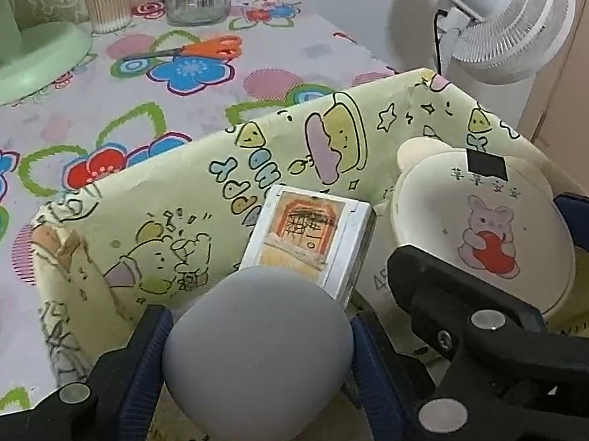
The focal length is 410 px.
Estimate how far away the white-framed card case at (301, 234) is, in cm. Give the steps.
Physical size ≈ 4.5 cm
Edge pixels: (257, 218), (364, 258)
Size in the image = √((364 - 257)² + (258 - 218)²) = 114 px
Distance = focal length × physical size / size in the image = 410 × 4.5 / 114 = 16.2 cm
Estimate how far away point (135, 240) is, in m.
0.16
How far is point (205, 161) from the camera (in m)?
0.15
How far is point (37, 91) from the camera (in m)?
0.38
